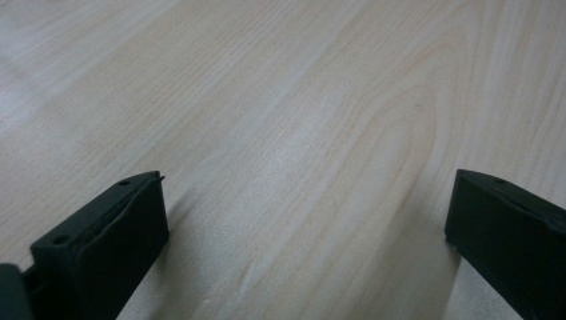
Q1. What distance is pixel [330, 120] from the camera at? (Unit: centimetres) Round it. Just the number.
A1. 12

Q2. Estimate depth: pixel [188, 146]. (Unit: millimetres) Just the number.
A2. 117

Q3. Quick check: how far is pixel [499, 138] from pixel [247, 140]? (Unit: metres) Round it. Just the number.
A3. 0.11

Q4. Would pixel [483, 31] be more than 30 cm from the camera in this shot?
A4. nope

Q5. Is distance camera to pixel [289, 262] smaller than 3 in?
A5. nope

